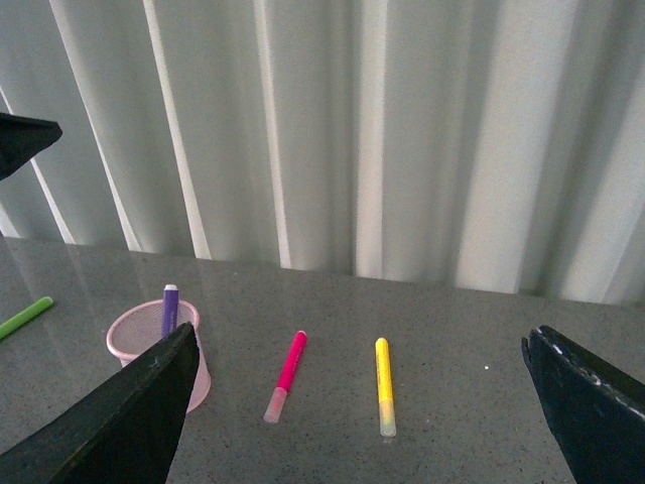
Someone faces the lens and wants the purple pen at (171, 294). Starting from the pink pen at (285, 380), which way should they reach, their left or right?
Answer: right
If a divider is placed between the purple pen at (171, 294) and the pink pen at (285, 380), on which side of it in the image does the purple pen at (171, 294) end up, right or left?
Answer: left
